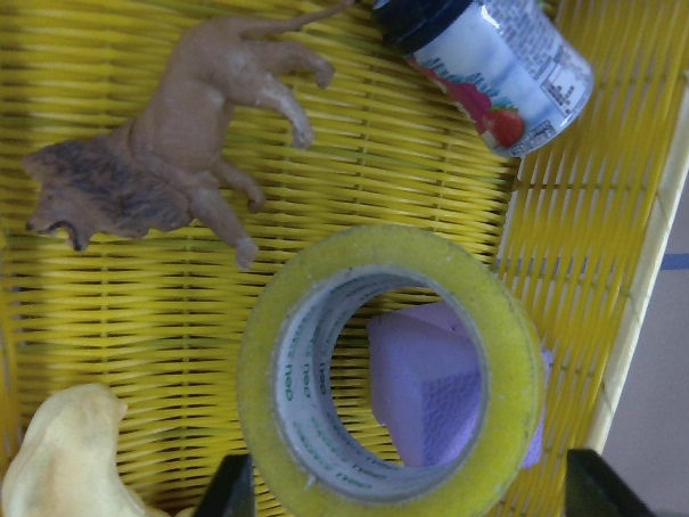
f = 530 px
**Question:** what's the side-to-side gap from the fingers to the translucent yellow-green tape roll located at x=355, y=498
Report lengths in millimeters.
**Answer:** 16 millimeters to the left

**Question:** Tell me the distance from the camera to the translucent yellow-green tape roll located at x=355, y=498. Report lengths in millimeters.
**Answer:** 179 millimeters

